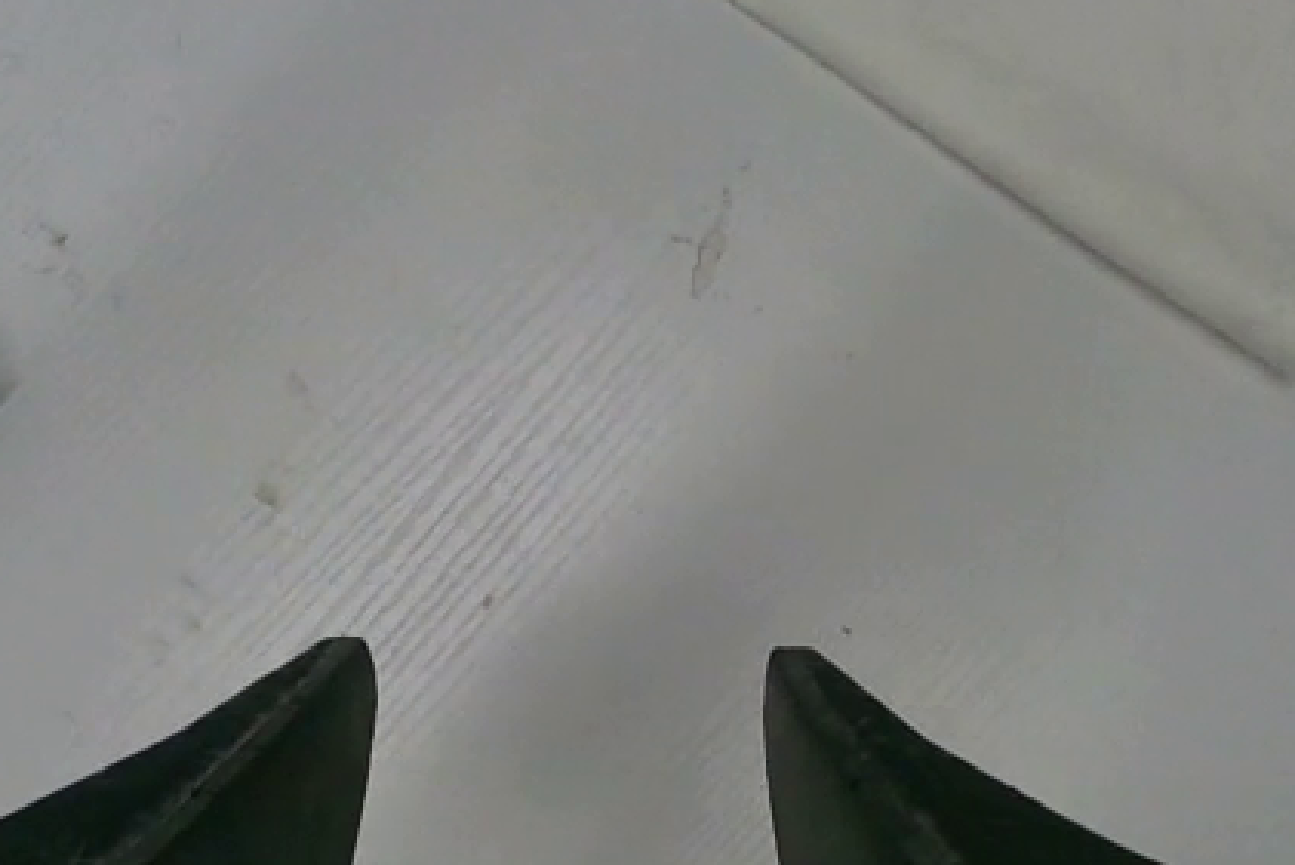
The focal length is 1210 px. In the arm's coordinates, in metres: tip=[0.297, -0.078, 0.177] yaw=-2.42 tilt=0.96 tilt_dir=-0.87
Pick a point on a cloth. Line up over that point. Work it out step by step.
Cloth: pixel (1222, 20)
Spot straight below the gripper: (571, 645)
Offset right in the image ≈ 0.171 m
Offset up in the image ≈ 0.165 m
Image right, in the arm's axes = (cos(yaw), sin(yaw)) = (cos(-2.42), sin(-2.42)) = (-0.751, -0.661)
Image up, in the arm's axes = (-sin(yaw), cos(yaw)) = (0.661, -0.751)
Move = offset right × image right + offset up × image up = 0.171 × (-0.751, -0.661) + 0.165 × (0.661, -0.751) = (-0.019, -0.237) m
Target = tip + move = (0.297, -0.078) + (-0.019, -0.237) = (0.278, -0.315) m
Distance to move = √((-0.019)² + (-0.237)²) = 0.238 m
Lined up already (within 0.02 m)? 0.238 ≥ 0.02, so no
